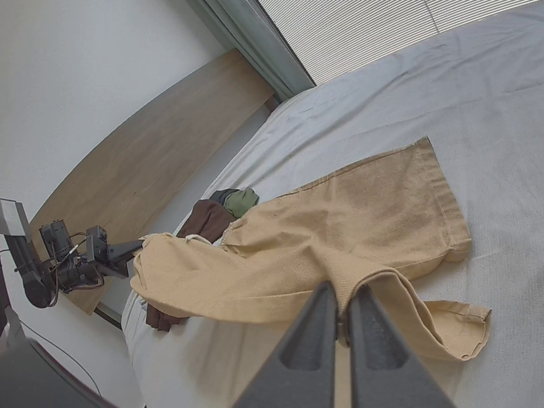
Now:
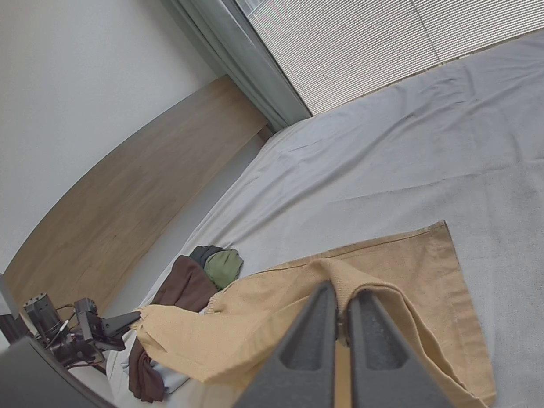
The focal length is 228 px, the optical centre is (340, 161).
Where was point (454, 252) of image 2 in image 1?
[434, 156]
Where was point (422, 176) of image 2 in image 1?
[412, 113]
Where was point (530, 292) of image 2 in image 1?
[494, 174]
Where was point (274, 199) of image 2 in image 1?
[285, 149]
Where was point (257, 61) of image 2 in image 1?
[265, 34]
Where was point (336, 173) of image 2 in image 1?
[340, 121]
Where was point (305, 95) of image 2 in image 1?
[310, 68]
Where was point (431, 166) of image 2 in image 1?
[419, 106]
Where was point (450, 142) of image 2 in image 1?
[436, 89]
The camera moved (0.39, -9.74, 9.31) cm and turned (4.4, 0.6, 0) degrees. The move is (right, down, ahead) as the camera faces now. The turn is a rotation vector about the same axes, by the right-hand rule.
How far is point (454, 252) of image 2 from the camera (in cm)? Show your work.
Same point in image 1: (434, 156)
Lens distortion: too large to triangulate
Depth: about 26.1 cm
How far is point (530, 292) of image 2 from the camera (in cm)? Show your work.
Same point in image 1: (494, 174)
Lens distortion: too large to triangulate
Depth: about 17.2 cm
